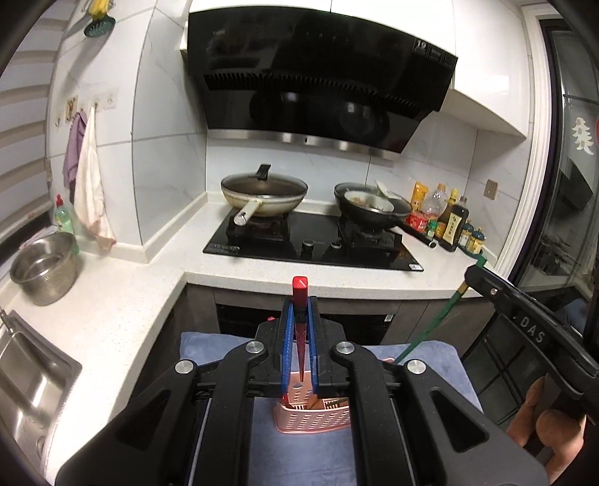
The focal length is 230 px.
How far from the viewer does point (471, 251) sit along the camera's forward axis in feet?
3.041

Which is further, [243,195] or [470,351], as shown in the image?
[470,351]

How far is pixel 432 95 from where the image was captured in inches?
22.74

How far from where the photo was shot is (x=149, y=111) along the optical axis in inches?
18.02

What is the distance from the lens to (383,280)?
67.9 centimetres

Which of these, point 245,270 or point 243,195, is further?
point 243,195

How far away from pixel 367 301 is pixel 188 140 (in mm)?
876

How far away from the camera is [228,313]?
2.251 feet

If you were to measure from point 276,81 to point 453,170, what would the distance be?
104.0 cm

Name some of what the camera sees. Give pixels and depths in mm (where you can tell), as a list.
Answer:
- red chopstick [300,299]: 115 mm
- green chopstick [434,325]
- pink utensil basket [315,415]: 251 mm
- blue cloth [210,348]: 446 mm

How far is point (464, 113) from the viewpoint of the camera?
0.761 m

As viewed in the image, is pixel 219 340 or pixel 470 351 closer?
pixel 219 340

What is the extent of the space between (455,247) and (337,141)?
2.463ft

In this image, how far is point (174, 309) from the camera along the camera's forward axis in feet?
1.800

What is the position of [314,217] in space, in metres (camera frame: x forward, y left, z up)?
(1.056, -0.067, 0.115)

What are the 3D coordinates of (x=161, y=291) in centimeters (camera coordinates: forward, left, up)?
(49.9, 35.2, -12.3)

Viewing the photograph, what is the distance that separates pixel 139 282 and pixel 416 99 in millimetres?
1042

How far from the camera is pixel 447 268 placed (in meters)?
0.791
